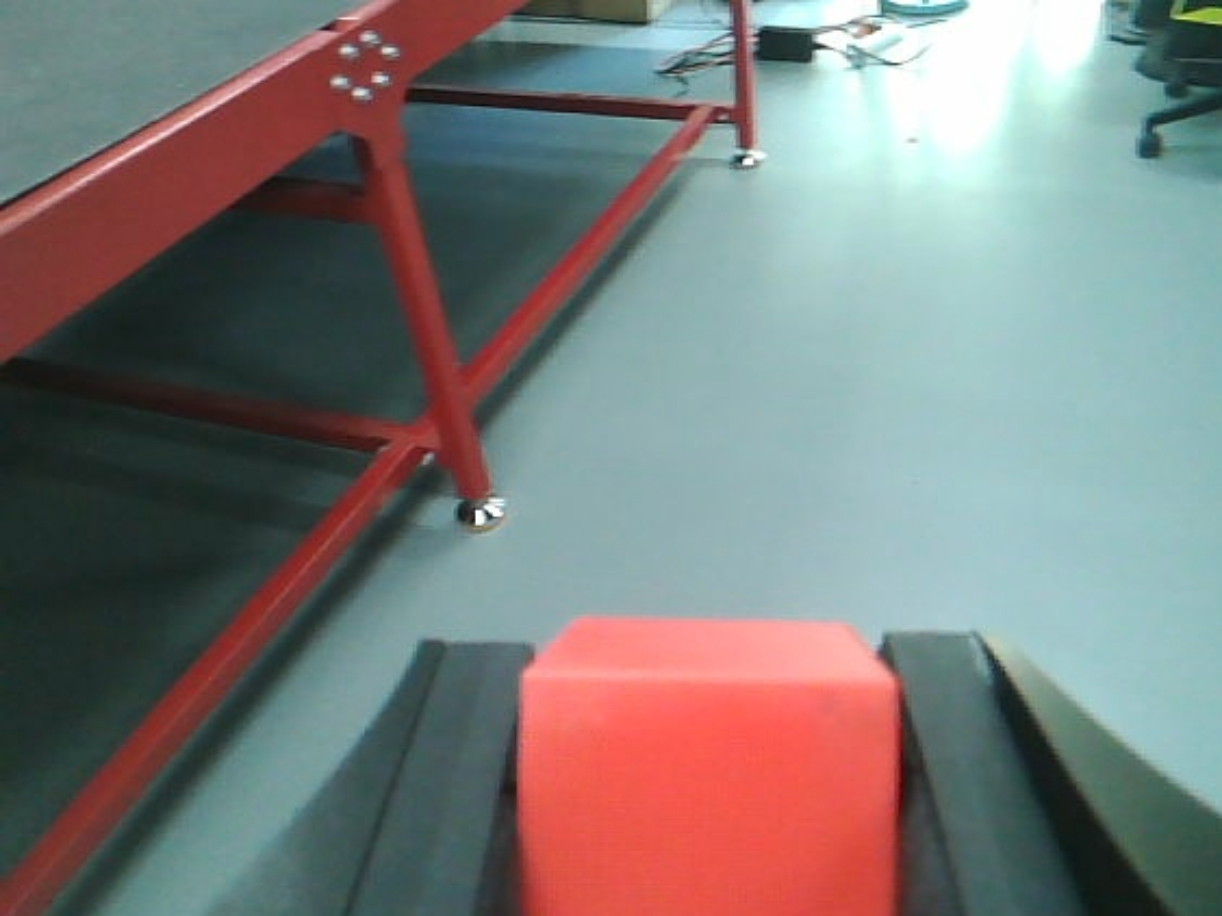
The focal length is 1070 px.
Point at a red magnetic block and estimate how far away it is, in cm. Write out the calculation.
Location: (706, 771)
Edges: (519, 795), (897, 795)
Size in pixels = 897 - 519 = 378 px
Physical size ≈ 3.3 cm
Depth = focal length · physical size / size in pixels = 1070 · 3.3 / 378 = 9.3 cm
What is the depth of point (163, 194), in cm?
100.1
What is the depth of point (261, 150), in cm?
110.1
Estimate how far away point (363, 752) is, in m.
0.10
